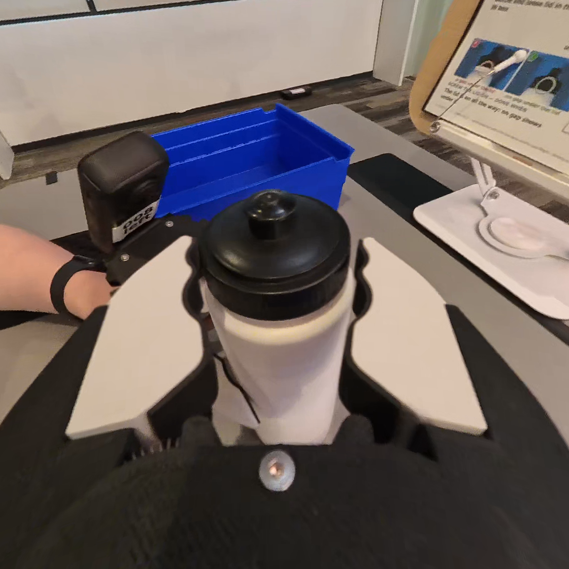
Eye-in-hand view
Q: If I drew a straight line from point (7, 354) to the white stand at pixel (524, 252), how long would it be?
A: 24.3 inches
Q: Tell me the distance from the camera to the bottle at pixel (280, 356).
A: 5.5 inches
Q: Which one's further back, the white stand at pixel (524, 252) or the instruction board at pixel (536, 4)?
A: the white stand
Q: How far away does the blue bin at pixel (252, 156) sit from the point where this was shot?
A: 21.4 inches
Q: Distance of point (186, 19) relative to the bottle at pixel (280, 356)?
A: 116.1 inches
